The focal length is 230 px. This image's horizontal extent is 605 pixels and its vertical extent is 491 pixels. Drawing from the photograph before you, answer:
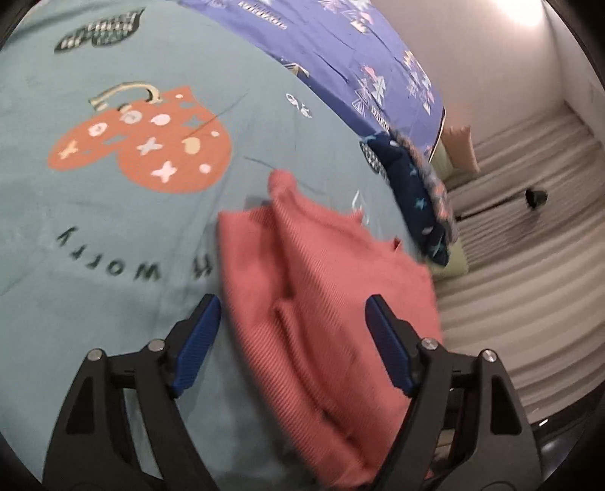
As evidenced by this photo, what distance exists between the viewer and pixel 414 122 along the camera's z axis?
3.113 ft

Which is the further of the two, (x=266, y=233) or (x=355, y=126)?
(x=355, y=126)

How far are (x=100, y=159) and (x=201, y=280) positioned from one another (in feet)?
0.365

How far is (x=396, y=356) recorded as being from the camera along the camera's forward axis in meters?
0.075

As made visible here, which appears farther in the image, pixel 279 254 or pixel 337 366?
pixel 279 254

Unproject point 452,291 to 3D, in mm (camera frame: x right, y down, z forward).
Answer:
(1003, 334, 1187)

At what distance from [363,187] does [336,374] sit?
27.7 centimetres

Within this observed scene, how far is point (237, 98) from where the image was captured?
203mm

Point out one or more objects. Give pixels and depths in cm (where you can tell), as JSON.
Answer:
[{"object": "navy star-patterned cloth", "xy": [412, 189], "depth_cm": 44.3}, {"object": "green pillow", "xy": [452, 261]}, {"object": "teal bedspread", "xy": [114, 234], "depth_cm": 9.8}]

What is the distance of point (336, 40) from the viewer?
1.959 feet

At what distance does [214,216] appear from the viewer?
0.136 meters

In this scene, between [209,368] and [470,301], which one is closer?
[209,368]

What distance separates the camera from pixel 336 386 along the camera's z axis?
10.3 cm

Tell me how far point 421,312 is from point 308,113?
1.038 feet

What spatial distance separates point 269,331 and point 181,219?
80 mm

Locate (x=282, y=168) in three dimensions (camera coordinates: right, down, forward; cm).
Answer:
(-0.9, -6.1, 19.5)

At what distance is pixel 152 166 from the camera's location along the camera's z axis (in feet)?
0.414

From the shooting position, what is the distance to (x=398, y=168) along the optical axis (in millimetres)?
478
